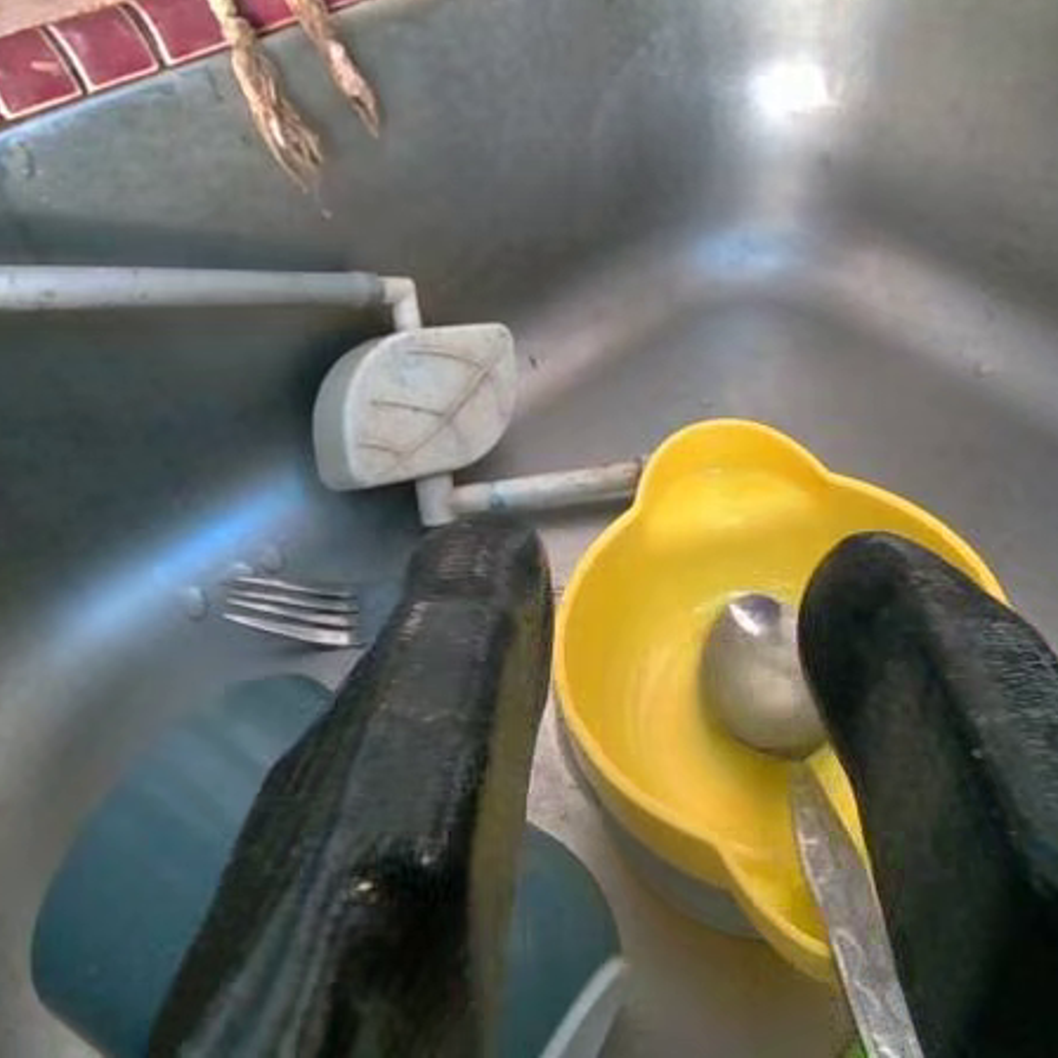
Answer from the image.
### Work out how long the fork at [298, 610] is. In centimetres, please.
That's around 4.4 centimetres.

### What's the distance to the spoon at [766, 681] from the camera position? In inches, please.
I'd estimate 9.6 inches.

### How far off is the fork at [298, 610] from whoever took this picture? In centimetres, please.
About 29.5 centimetres.

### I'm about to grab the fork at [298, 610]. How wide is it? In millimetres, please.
My estimate is 18 millimetres.

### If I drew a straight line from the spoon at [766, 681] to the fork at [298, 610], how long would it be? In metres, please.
Close to 0.147 metres.

